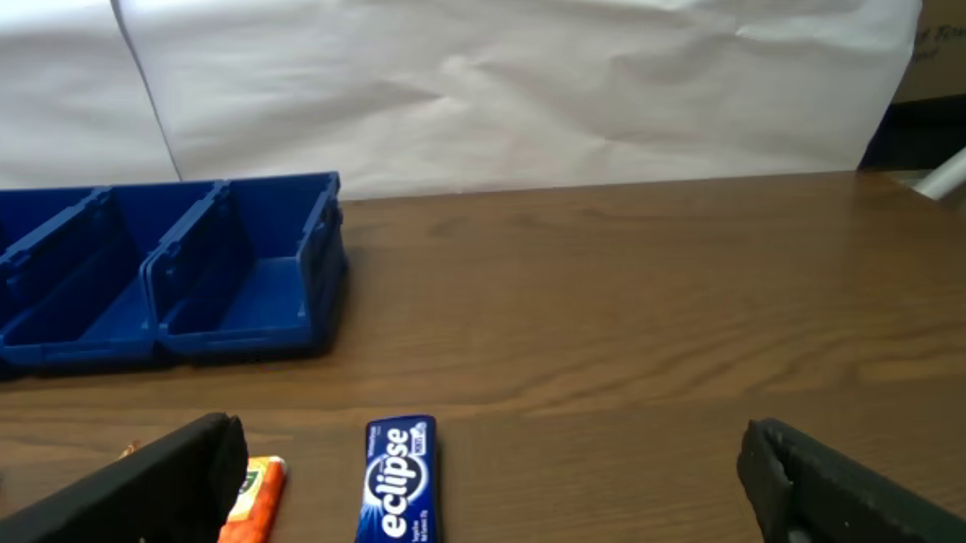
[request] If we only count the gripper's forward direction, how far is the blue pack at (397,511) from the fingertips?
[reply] roughly 8.6 cm
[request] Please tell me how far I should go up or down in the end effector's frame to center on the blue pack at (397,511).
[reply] down 14.7 cm
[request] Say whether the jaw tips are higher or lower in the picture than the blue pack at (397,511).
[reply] higher
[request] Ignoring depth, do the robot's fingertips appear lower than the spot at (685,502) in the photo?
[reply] no
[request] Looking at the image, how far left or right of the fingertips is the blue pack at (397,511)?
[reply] left 4.8 cm
